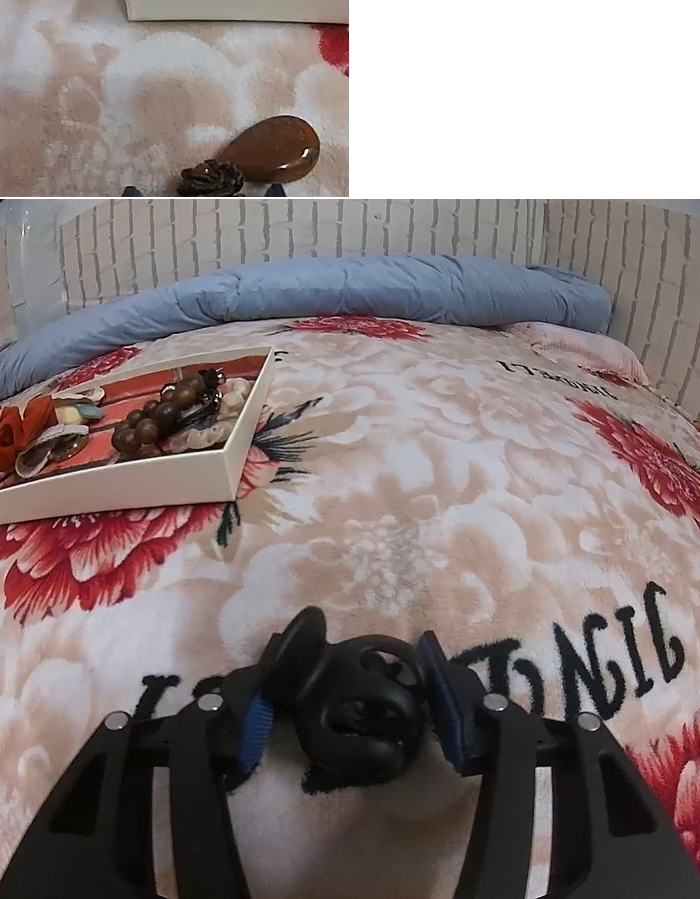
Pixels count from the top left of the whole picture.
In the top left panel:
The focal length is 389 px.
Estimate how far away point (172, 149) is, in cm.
13.5
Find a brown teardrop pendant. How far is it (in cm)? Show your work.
Location: (275, 152)
Endpoints: (251, 125), (293, 181)
Size in pixels = sqrt((293 - 251)^2 + (181 - 125)^2) = 70 px
True size ≈ 2.4 cm
Depth = focal length * true size / size in pixels = 389 * 2.4 / 70 = 13.3 cm
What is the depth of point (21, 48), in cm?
15.9
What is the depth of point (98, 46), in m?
0.163
